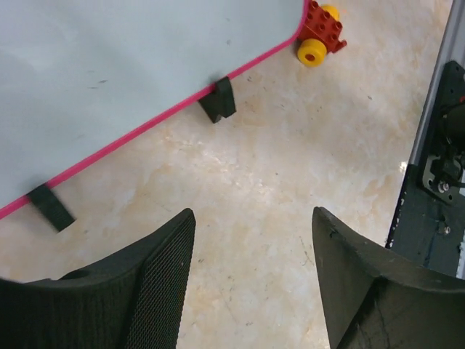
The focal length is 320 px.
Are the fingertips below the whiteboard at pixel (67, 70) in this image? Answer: yes
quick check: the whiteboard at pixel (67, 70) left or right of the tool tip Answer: left
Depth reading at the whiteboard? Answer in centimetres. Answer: 16.8 cm
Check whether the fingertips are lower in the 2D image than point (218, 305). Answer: no
